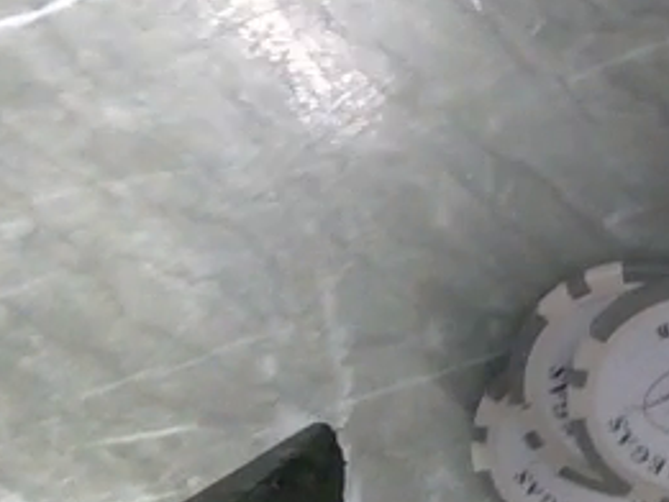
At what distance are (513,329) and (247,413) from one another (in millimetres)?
46

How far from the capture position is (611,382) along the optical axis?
0.514 feet

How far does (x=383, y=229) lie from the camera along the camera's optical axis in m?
0.169

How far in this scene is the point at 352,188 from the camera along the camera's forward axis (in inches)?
6.58

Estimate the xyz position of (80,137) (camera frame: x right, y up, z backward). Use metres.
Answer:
(-0.035, 0.016, -0.174)

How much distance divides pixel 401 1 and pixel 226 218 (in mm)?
43

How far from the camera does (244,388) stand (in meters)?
0.185

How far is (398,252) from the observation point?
6.68 inches

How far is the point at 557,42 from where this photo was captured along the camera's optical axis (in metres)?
0.151

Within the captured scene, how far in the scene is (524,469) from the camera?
175mm

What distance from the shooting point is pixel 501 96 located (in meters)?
0.156

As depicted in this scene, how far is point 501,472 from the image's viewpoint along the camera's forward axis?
177mm

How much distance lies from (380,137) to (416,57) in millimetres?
13

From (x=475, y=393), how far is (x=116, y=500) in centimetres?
6.6

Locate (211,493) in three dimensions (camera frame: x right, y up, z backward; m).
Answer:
(-0.012, -0.025, -0.121)

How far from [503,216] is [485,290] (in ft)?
0.041

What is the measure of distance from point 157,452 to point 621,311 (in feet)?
0.272

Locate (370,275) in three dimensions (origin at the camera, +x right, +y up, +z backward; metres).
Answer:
(0.006, -0.004, -0.172)
